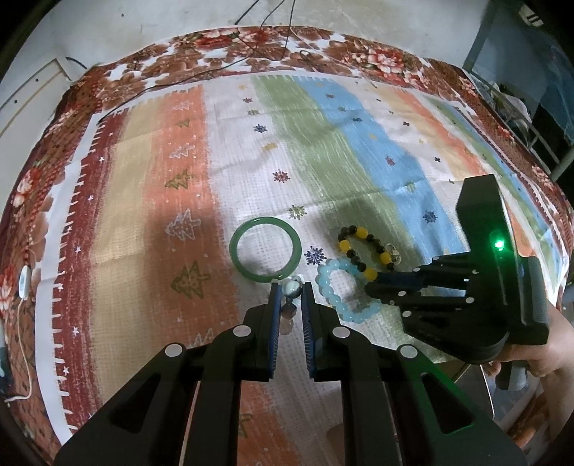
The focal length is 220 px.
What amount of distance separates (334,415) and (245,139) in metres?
0.367

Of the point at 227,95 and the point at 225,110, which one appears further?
the point at 227,95

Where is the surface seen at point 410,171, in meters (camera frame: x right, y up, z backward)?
(0.203, 0.112, -0.323)

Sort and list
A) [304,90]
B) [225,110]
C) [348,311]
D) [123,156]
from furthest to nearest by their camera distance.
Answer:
1. [304,90]
2. [225,110]
3. [123,156]
4. [348,311]

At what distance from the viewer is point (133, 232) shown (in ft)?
0.708

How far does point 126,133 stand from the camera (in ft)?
0.988

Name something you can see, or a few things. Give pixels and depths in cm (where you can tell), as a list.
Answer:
- white cord (23, 287)
- floral bedspread (323, 47)
- bangle (265, 249)
- pale beaded bracelet (291, 287)
- striped cloth (215, 161): 27.9 cm

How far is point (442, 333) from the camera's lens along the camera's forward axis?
0.107 m

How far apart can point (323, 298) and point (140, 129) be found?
0.419 m

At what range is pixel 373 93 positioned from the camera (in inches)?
18.73

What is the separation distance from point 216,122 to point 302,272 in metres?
0.288

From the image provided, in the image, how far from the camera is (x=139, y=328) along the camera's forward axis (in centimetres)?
16.7

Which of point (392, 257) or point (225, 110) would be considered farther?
point (225, 110)

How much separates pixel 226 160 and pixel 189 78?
0.369m

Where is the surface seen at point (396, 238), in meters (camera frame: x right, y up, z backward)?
(0.134, -0.002, -0.257)

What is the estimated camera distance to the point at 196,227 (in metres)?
0.228

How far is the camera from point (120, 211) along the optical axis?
0.227 meters

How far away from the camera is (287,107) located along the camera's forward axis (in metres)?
0.371
